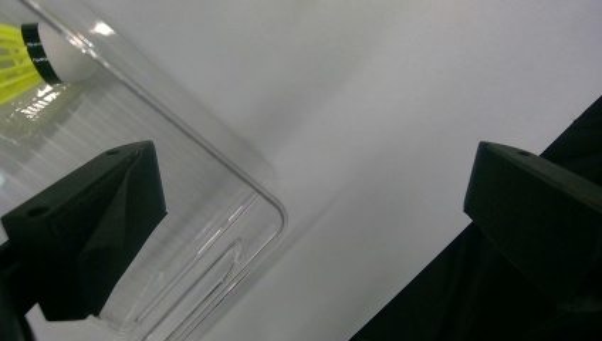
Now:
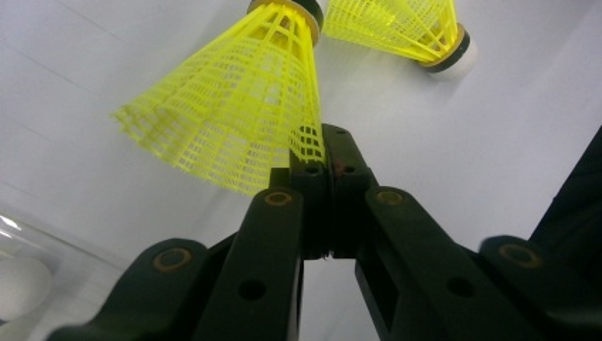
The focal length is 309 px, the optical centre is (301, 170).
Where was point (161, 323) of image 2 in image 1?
on the gripper
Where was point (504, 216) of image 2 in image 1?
[523, 127]
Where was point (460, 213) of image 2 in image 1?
[484, 112]
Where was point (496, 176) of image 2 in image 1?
[527, 85]
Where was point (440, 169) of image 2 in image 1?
[478, 62]
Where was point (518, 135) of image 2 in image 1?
[560, 49]
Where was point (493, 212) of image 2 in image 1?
[514, 120]
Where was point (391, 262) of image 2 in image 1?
on the gripper
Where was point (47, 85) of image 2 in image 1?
out of view
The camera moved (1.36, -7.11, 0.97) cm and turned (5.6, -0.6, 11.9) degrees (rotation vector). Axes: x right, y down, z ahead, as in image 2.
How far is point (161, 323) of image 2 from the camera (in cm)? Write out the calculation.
Match in image 1: it moves with the camera, so can't triangulate
Estimated depth ~ 4.7 cm
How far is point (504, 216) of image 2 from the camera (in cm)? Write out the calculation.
Match in image 1: (523, 127)
Lens distortion: small
With the camera's turn undone = (523, 127) rotated by (-5.6, 0.6, -11.9) degrees = (514, 112)
Disparity in y = 112 - 216 = -104 px
Pixels from centre = 112 - 170 = -58 px
Depth = (focal length * move down - pixels from centre * move ahead) / disparity = (309 * (-7.11) - (-58) * 0.97) / (-104) = (-2196.99 - (-56.26)) / (-104) = -2140.73 / (-104) = 20.6 cm
